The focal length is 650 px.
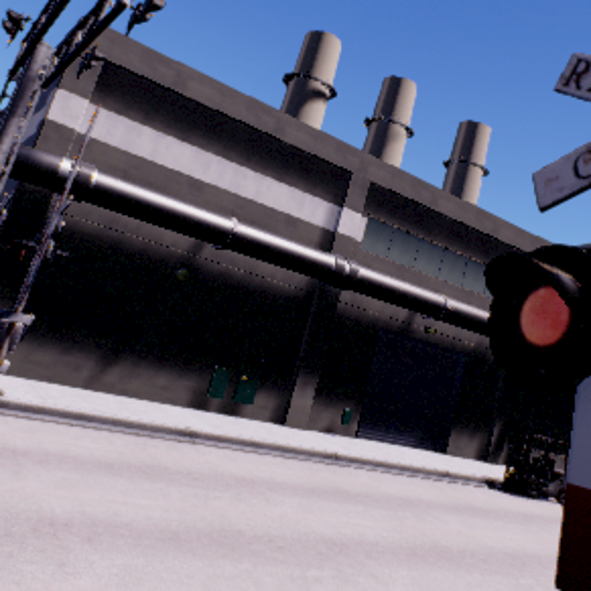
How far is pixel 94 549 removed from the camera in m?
9.55

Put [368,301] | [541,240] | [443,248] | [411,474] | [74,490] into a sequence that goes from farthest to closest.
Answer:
1. [541,240]
2. [443,248]
3. [368,301]
4. [411,474]
5. [74,490]

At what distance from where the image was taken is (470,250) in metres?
29.2

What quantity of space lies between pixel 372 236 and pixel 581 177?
23.4m

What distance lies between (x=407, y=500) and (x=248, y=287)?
30.4 feet

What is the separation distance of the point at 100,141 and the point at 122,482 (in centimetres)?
1173

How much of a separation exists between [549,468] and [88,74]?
21.8 metres

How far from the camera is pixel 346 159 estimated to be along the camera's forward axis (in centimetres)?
2510

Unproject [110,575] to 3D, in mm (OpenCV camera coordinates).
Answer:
(-2209, 3342, 8840)

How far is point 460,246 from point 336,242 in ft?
22.6

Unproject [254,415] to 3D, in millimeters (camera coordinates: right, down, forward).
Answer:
(-1325, 4083, 24409)

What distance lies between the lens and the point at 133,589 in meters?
8.59

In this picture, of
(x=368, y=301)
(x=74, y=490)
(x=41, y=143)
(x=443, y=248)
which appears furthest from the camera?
(x=443, y=248)

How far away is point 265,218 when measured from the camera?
78.4 ft

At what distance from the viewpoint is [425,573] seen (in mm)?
12167

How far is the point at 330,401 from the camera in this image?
2599cm

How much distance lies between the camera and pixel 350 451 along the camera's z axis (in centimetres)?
2276

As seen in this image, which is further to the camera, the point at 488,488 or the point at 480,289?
the point at 480,289

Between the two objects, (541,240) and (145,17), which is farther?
(541,240)

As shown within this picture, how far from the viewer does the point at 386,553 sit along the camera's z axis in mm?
12830

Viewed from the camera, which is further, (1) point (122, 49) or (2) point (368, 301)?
(2) point (368, 301)

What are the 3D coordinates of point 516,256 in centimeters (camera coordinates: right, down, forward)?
(110, -20, 314)

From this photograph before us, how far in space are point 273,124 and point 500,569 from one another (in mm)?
16035
